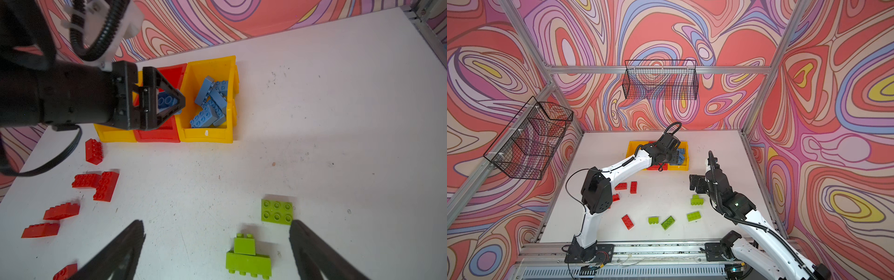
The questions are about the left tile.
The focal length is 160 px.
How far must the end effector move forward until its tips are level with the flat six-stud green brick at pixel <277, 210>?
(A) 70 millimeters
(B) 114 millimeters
B
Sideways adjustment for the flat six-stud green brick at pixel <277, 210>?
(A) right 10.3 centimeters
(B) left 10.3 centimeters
A
